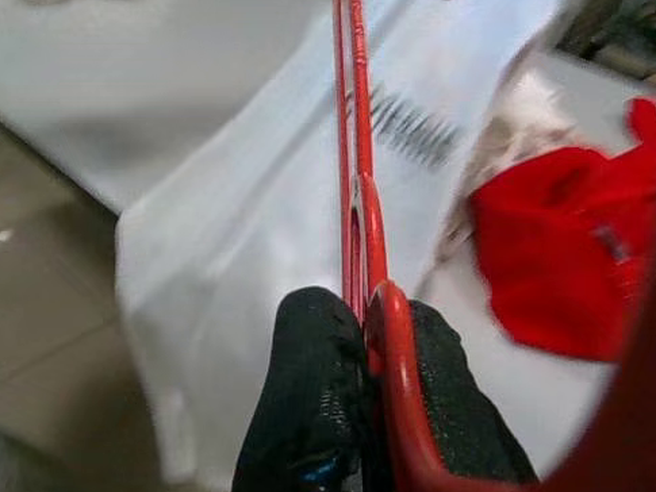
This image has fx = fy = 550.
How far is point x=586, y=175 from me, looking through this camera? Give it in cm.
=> The distance between the lens and point x=586, y=175 is 40 cm.
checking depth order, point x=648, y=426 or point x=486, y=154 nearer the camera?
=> Checking point x=648, y=426 against point x=486, y=154, the one with less depth is point x=648, y=426.
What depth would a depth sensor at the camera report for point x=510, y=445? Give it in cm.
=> In this image, the depth of point x=510, y=445 is roughly 7 cm.
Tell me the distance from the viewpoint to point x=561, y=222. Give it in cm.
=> In this image, the depth of point x=561, y=222 is roughly 34 cm.
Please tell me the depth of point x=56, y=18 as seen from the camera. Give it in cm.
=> In this image, the depth of point x=56, y=18 is roughly 61 cm.
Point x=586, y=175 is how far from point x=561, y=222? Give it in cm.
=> The 3D distance between point x=561, y=222 and point x=586, y=175 comes to 8 cm.
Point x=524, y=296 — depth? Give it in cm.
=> In this image, the depth of point x=524, y=296 is roughly 34 cm.
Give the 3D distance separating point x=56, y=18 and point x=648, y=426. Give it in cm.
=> The distance from point x=56, y=18 to point x=648, y=426 is 70 cm.
